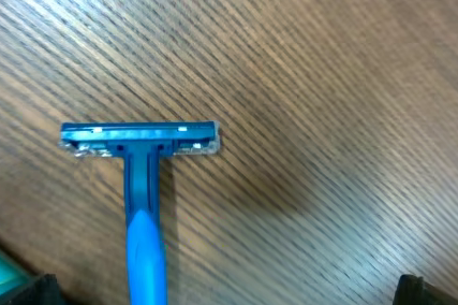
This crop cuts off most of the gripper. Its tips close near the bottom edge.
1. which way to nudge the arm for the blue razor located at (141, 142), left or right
left
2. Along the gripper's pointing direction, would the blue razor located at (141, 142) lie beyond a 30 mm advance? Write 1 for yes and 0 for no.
0
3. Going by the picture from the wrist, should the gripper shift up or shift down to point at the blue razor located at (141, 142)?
up
